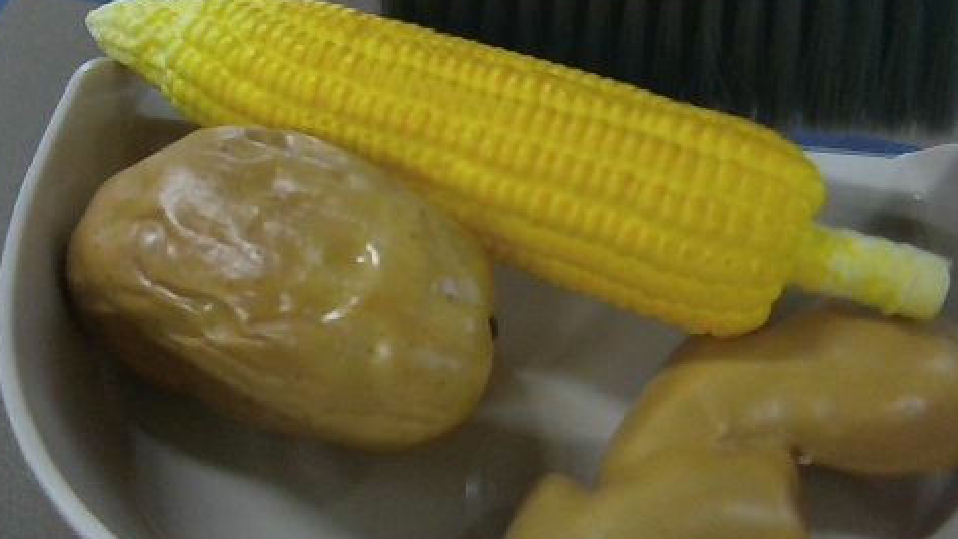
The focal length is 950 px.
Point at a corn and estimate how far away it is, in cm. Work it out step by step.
Pixel: (491, 147)
Edge pixels: (100, 8), (940, 304)
Size in the image = √((940 - 100)² + (304 - 8)²) = 891 px
Actual size ≈ 19.4 cm
Distance from the camera = focal length × actual size / size in the image = 950 × 19.4 / 891 = 20.7 cm
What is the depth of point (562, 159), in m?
0.186
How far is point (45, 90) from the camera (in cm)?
26.7
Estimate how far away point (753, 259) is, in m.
0.181
